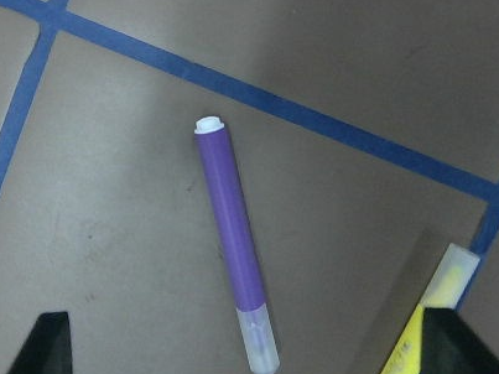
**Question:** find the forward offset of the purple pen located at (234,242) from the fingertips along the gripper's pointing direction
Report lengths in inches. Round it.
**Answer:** 5 in

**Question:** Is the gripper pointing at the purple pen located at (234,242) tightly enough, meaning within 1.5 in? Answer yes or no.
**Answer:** Yes

